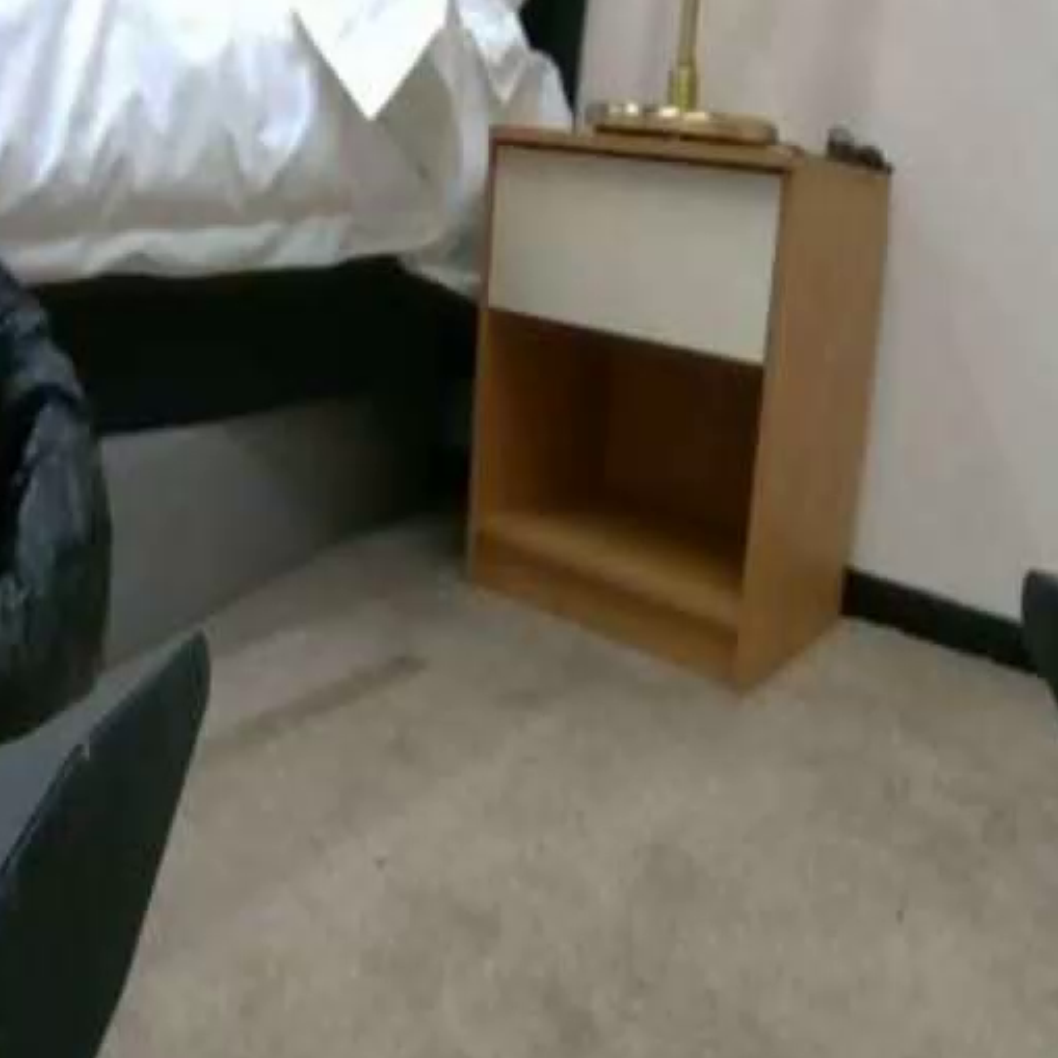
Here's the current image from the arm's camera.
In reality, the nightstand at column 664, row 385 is 50 cm wide.
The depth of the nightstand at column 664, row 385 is 146 cm.
